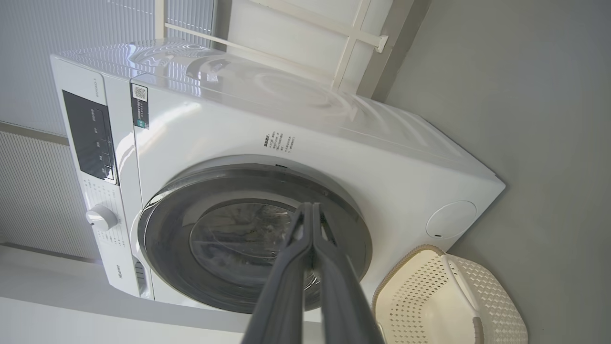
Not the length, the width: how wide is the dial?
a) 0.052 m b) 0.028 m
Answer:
a
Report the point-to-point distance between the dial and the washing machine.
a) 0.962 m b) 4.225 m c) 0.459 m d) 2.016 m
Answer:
c
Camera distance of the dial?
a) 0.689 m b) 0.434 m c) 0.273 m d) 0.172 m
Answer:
b
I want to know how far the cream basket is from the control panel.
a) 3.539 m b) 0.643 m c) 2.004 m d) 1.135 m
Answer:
b
